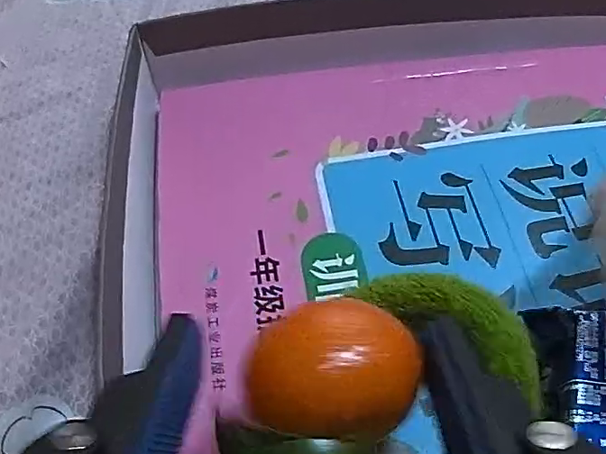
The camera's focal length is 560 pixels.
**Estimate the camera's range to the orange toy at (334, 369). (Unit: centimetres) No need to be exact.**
10cm

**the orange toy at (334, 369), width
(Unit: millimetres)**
34mm

